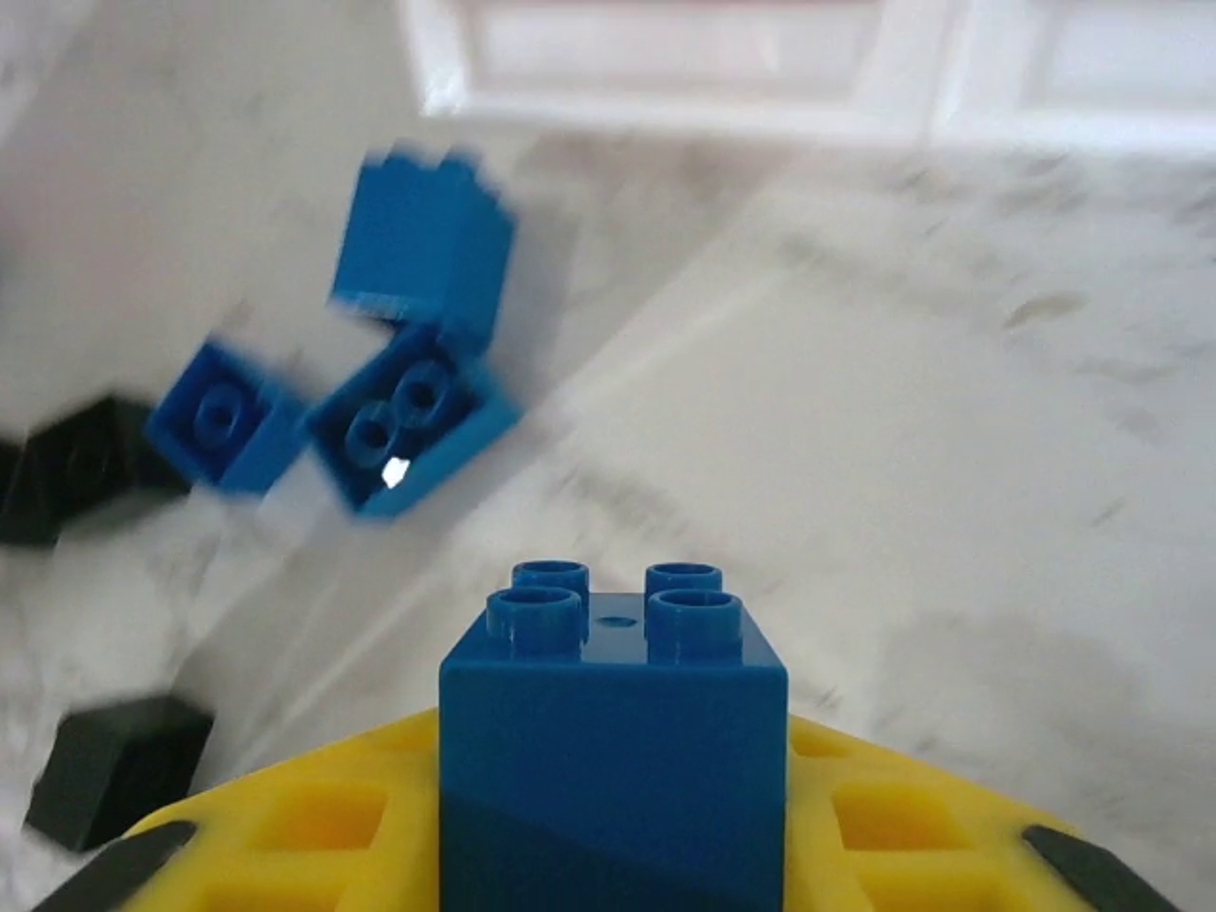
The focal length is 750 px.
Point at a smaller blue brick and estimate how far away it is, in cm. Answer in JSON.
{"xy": [225, 426], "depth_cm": 20.1}
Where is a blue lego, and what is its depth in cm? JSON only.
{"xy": [580, 736], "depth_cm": 7.0}
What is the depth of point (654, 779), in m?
0.070
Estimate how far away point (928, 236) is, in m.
0.184
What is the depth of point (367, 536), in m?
0.209
